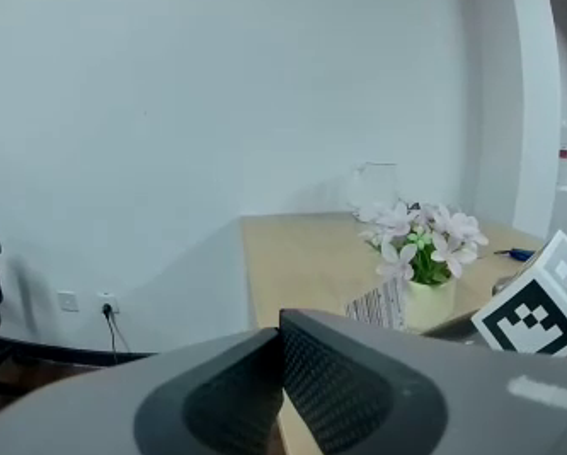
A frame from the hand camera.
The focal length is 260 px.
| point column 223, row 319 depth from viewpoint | 43.6 in. |
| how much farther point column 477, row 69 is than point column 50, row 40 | 17.2 in. |
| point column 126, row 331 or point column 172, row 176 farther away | Point column 126, row 331. |
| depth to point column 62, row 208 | 31.9 in. |
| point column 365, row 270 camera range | 22.9 in. |
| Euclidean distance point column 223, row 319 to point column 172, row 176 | 25.6 in. |
